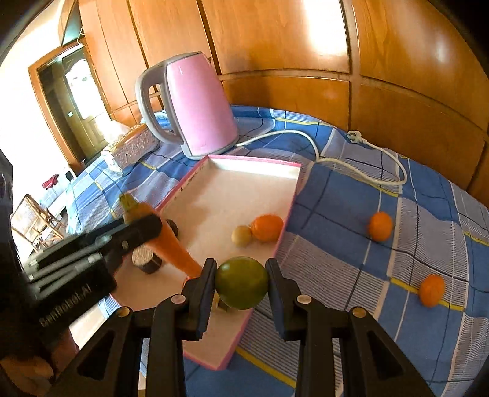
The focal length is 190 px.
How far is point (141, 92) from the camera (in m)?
0.259
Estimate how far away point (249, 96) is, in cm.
46.2
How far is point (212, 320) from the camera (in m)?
0.176
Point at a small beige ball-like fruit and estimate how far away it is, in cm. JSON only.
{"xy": [241, 235], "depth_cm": 22.2}
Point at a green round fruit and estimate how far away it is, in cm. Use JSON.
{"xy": [241, 282], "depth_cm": 9.7}
